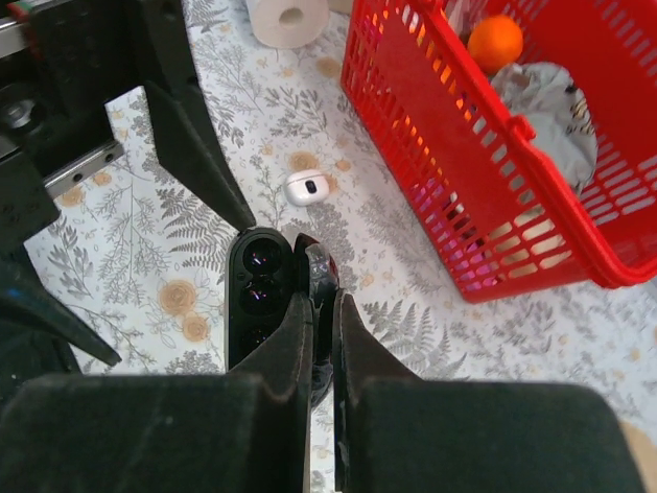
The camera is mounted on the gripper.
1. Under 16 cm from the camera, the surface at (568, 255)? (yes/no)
no
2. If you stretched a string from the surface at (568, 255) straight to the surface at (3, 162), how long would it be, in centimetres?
Roughly 39.1 cm.
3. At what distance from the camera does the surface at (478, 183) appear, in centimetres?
I'd estimate 41.2 cm.
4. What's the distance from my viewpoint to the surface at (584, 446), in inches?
About 1.2 in.
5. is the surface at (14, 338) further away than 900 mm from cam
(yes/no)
no
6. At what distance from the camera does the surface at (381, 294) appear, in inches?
The surface at (381, 294) sits about 20.2 in away.
